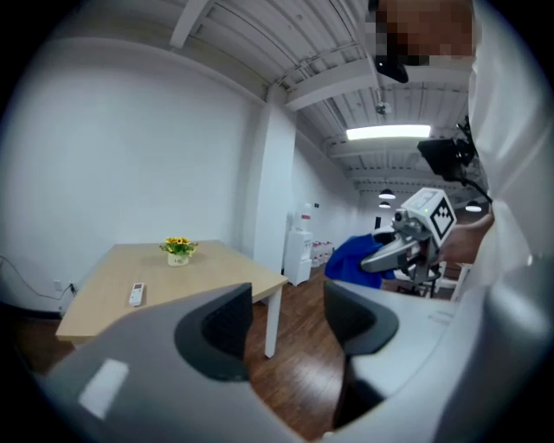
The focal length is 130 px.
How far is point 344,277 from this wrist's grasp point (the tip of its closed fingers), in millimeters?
129

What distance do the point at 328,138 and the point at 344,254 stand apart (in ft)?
9.91

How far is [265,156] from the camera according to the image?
132.5 cm

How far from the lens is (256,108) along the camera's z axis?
4.513 feet

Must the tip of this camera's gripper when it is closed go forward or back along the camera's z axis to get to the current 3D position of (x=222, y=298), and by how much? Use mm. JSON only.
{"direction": "back", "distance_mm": 31}

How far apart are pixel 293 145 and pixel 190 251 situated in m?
1.68

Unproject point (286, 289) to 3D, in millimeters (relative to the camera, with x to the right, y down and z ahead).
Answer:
(99, 968, 1685)

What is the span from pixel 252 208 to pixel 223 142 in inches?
30.83

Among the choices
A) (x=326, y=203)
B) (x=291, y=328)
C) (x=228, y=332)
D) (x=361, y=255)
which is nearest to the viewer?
(x=228, y=332)

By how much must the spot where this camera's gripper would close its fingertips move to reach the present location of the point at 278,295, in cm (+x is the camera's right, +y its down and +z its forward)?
(-1.2, 36.7, 55.4)

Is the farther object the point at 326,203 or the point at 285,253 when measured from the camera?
the point at 326,203

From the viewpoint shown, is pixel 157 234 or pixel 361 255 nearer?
pixel 361 255

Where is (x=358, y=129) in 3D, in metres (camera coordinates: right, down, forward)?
(1.031, -1.175, 1.329)

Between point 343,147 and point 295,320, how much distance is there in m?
3.23

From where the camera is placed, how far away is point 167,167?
2.866 ft

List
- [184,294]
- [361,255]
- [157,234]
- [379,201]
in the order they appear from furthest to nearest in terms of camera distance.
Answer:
[379,201] → [157,234] → [184,294] → [361,255]

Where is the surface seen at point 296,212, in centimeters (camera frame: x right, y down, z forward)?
(25.9, -11.2, 191.3)

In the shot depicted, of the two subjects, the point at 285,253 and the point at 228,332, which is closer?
the point at 228,332

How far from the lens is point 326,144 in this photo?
254.2 cm

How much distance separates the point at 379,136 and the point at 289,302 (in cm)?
246.7

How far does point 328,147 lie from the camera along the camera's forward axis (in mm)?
2679

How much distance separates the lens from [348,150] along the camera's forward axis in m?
2.43

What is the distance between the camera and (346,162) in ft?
11.58

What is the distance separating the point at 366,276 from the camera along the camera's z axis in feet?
0.57

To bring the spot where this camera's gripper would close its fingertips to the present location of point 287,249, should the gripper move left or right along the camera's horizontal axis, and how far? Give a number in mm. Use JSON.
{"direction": "right", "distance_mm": 123}

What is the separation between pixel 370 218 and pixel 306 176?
3731 mm

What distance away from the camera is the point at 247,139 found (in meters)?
1.38
